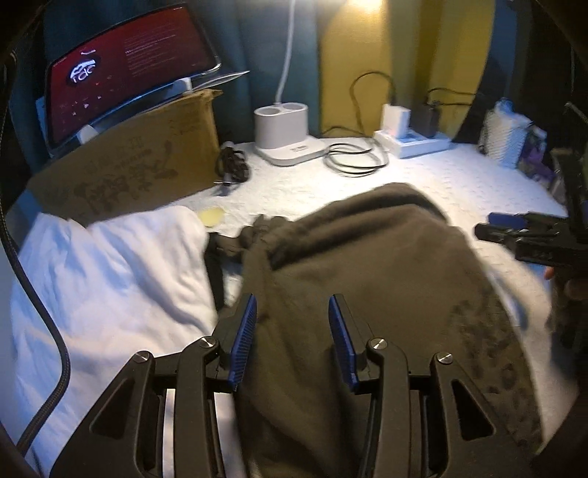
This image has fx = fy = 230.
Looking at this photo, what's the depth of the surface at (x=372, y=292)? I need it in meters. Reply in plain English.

The surface at (x=372, y=292) lies at roughly 0.16 m from the camera.

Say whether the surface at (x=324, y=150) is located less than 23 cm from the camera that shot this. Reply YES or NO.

NO

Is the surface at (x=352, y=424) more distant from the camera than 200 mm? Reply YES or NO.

NO

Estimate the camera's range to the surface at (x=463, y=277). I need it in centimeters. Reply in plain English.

The surface at (x=463, y=277) has a depth from the camera of 16 cm.

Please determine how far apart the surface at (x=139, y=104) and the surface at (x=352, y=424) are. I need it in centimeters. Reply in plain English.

From the surface at (x=139, y=104) to the surface at (x=352, y=424) it is 36 cm.

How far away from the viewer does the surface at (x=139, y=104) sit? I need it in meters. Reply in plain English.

The estimated depth of the surface at (x=139, y=104) from the camera is 0.18 m.

